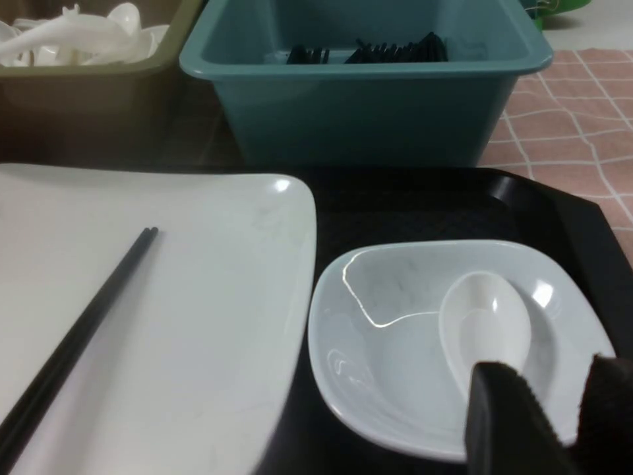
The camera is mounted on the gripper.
**Question:** Give the pixel coordinates of any dish. It may not be in the frame, in which case answer can't see it.
**Answer:** <386, 316>

**Question:** Locate a plate with one point. It may not be in the frame, in which case answer can't see it.
**Answer:** <194, 297>

